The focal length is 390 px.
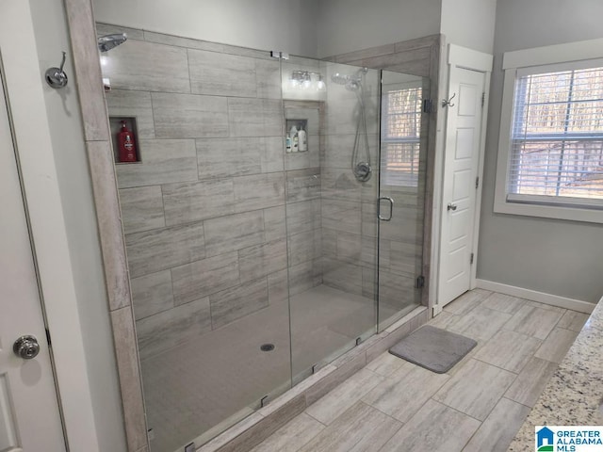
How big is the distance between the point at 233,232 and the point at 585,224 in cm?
294

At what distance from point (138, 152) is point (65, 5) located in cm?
139

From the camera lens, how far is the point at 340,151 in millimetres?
3457

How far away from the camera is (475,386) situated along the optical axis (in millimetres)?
2492

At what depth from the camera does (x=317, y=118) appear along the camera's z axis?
3.38m

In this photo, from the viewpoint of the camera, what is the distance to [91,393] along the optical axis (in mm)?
1427

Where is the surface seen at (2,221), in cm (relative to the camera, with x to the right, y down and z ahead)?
(-89, -1, 116)

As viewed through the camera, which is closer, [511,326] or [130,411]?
[130,411]

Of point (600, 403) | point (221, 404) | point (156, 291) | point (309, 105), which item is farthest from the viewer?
point (309, 105)

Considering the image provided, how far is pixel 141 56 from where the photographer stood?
2451 mm

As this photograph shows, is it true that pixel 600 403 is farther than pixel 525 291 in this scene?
No

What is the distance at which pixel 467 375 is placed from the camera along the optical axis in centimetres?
261

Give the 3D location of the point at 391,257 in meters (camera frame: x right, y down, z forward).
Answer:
(0.79, 0.28, 3.41)

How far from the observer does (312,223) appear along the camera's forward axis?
3688 mm

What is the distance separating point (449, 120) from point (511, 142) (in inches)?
31.1

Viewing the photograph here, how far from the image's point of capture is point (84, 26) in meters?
1.24

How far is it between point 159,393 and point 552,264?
336 centimetres

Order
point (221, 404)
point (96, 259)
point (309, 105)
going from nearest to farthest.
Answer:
point (96, 259) → point (221, 404) → point (309, 105)

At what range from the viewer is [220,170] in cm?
301

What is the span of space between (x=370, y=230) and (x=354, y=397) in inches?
56.6

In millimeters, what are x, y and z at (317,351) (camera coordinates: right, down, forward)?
(110, 892, 2762)

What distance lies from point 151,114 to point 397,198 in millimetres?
1999

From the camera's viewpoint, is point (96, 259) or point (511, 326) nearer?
point (96, 259)
